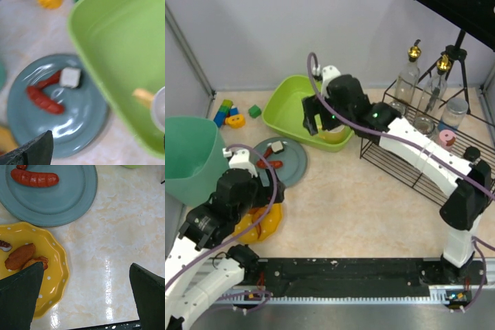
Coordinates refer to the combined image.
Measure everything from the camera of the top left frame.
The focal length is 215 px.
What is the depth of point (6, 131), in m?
0.444
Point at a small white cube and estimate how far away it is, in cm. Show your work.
Position in the image: (70, 77)
Edges: (68, 87), (71, 67)
Apparent span = √((71 − 68)² + (87 − 67)²) = 20 px
Real span ≈ 4.0 cm
Distance from the camera = focal length × real span ÷ apparent span = 215 × 4.0 ÷ 20 = 43.0 cm
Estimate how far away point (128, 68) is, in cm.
45.2
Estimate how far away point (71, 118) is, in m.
0.443
